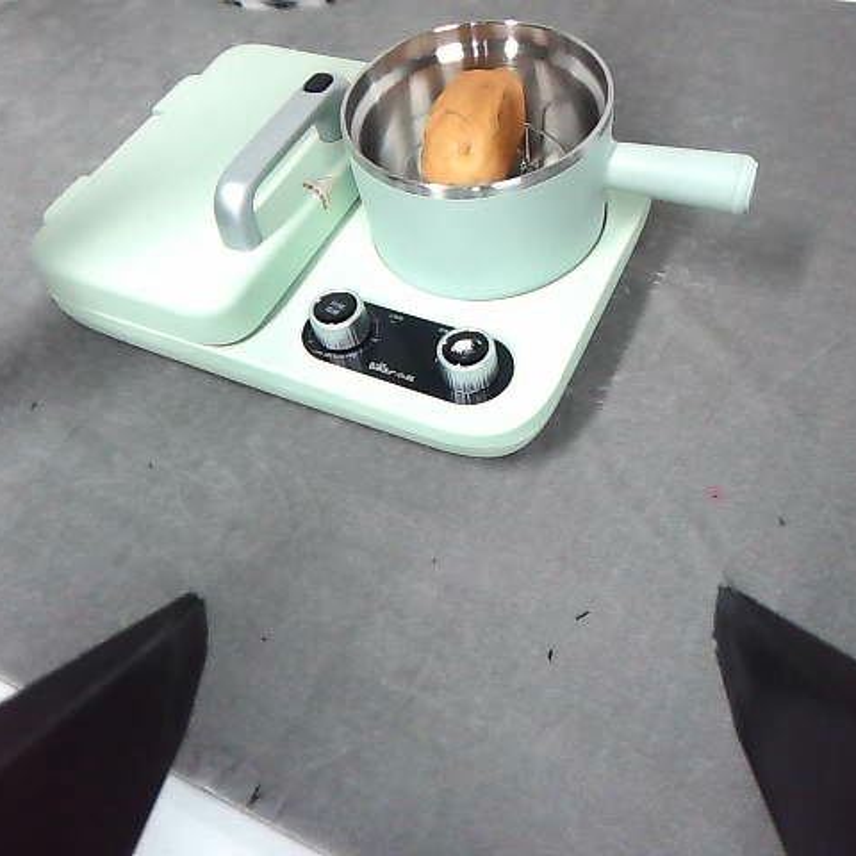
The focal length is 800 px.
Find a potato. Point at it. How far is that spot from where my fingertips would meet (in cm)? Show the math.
Where the fingertips would meet: at (466, 618), depth ~ 12.3 cm
Potato: at (475, 129), depth ~ 45.3 cm
Ahead = object depth - fingertip depth = 45.3 - 12.3 = 33.0 cm
Right of the fingertips ~ 0.7 cm
Down from the fingertips ~ -19.6 cm
Distance = sqrt(ahead**2 + right**2 + down**2) = sqrt(33.0**2 + 0.7**2 + (-19.6)**2) = 38.4 cm
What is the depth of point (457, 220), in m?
0.44
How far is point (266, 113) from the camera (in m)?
0.56
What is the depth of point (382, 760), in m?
0.40
